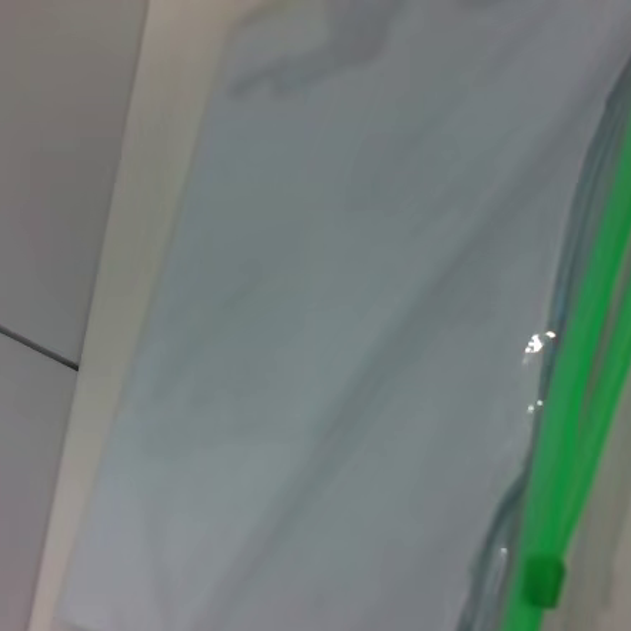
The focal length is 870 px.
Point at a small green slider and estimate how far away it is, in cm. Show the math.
Position in the image: (543, 580)
Edge pixels: (541, 608), (546, 554)
Apparent size = √((546 − 541)² + (608 − 554)²) = 54 px
Real size ≈ 1.5 cm
Depth = focal length × real size / apparent size = 870 × 1.5 / 54 = 24.2 cm
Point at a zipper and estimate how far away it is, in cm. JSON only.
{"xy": [598, 286], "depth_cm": 28.0}
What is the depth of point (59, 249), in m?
0.464
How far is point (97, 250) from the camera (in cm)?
48.6
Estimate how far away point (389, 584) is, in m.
0.290
